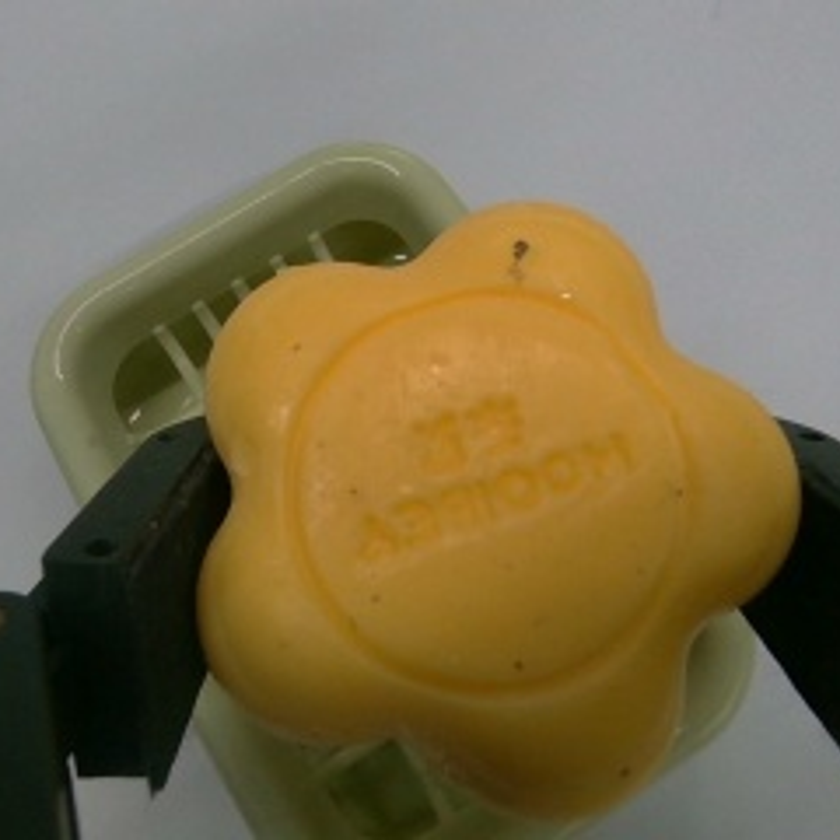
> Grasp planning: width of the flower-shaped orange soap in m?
0.058
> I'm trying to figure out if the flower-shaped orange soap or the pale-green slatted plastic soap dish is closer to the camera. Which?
flower-shaped orange soap
